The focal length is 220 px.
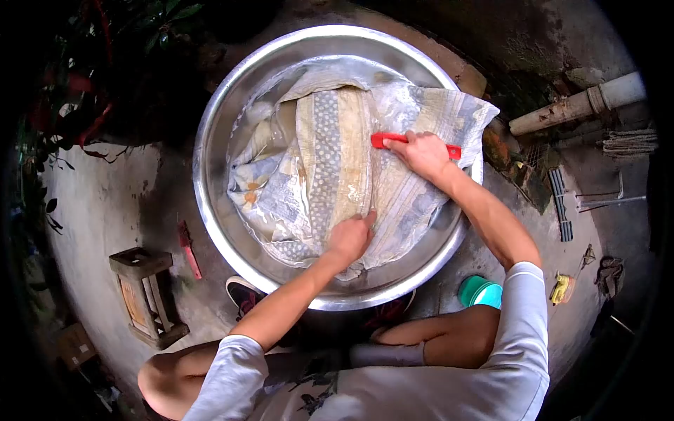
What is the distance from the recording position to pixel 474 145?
391 millimetres

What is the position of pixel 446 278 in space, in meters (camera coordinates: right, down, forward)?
(0.363, 0.248, 0.610)

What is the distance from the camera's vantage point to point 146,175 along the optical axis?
60.3 cm

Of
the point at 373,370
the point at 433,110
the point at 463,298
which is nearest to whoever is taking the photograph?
the point at 373,370

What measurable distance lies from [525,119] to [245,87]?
3.352 feet

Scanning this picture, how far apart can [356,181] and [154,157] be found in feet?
2.541

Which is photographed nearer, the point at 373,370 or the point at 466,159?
the point at 373,370

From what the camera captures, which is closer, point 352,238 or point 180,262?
point 352,238

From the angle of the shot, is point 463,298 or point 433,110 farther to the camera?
point 463,298

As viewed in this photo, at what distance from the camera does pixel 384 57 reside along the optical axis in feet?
1.647

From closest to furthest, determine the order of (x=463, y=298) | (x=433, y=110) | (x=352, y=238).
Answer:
(x=352, y=238) → (x=433, y=110) → (x=463, y=298)

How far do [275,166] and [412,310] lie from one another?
0.612 m

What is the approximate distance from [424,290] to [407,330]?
0.313 meters

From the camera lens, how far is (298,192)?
1.623 ft

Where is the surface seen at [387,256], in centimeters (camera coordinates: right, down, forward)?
(12.4, 13.0, 49.9)

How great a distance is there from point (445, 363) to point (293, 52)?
0.698 metres

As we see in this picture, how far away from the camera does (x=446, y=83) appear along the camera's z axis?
1.314ft

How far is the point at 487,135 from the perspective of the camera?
0.600m

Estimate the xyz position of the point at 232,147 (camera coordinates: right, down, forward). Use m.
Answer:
(-0.270, -0.143, 0.499)

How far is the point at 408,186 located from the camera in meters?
0.474

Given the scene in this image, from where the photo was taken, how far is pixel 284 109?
19.33 inches

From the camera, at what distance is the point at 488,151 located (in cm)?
59.2

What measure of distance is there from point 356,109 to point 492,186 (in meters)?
0.536
